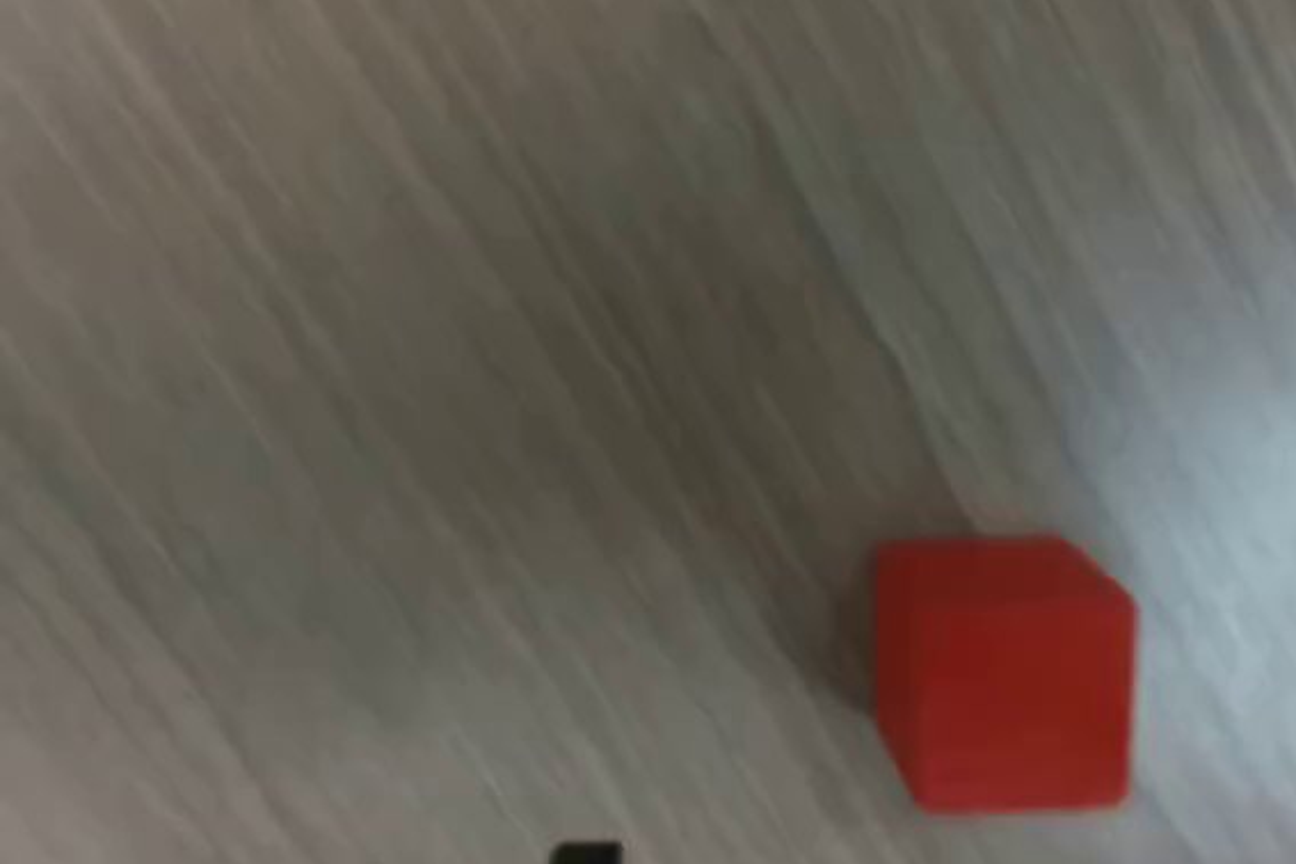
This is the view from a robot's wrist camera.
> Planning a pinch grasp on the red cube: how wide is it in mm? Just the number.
33
